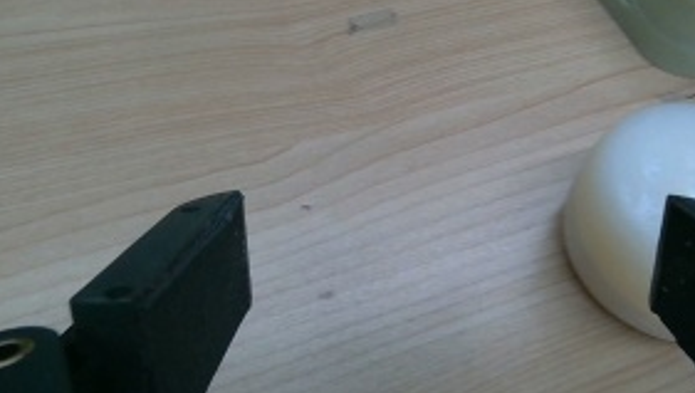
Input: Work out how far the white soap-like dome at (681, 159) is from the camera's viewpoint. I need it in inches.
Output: Approximately 5.2 inches.
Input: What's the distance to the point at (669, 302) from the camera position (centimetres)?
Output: Estimated at 8.4 centimetres.
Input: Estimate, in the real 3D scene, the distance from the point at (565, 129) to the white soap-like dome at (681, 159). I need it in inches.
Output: My estimate is 2.3 inches.
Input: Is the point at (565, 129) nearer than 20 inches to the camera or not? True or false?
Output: true
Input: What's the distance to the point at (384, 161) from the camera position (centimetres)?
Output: Estimated at 18.2 centimetres.
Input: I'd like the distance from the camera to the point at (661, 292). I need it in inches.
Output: It's about 3.4 inches away.
